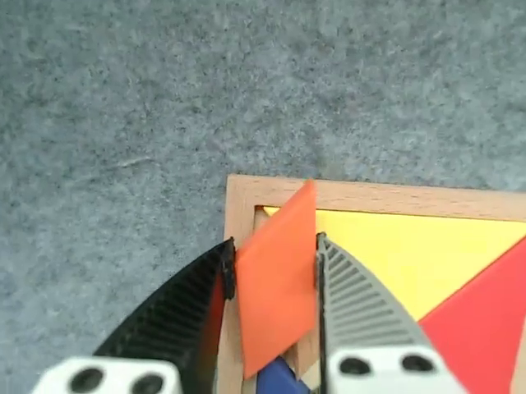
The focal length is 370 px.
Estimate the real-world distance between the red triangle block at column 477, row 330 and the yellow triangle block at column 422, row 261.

0.034 metres

